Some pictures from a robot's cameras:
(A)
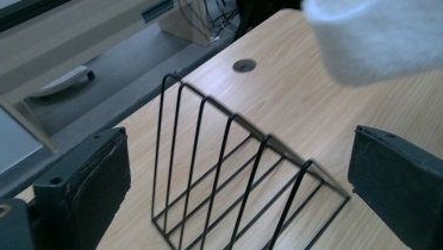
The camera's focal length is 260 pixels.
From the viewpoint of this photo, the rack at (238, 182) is 0.351 m away.
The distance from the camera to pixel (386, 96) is 0.413 m.
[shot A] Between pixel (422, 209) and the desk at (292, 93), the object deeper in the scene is the desk at (292, 93).
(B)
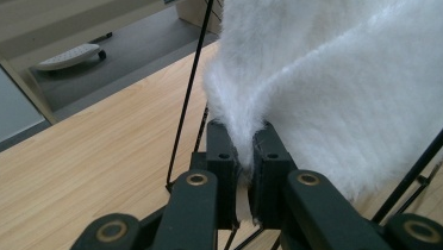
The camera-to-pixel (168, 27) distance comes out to 1.930 m.
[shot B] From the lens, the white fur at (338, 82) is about 0.112 m away.
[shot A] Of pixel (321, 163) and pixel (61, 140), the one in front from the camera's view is pixel (321, 163).
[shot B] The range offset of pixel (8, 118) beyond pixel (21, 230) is 0.865 m.
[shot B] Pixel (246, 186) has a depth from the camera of 0.091 m.
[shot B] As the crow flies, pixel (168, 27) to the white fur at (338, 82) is 2.005 m.
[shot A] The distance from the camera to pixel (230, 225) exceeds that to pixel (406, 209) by 0.240 m.
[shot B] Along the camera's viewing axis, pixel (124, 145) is 0.317 m out.
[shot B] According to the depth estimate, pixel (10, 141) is 1.163 m from the camera.
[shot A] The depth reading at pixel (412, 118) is 0.378 m.
